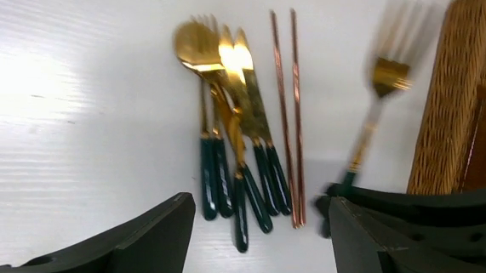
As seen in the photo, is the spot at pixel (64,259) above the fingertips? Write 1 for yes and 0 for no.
0
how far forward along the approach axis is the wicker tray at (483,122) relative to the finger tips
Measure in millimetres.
263mm
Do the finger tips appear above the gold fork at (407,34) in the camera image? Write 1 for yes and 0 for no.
0
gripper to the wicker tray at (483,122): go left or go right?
Right
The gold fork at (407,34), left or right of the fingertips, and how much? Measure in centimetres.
Right: 16.8cm
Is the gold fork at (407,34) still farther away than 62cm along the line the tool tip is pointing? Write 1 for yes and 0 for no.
0
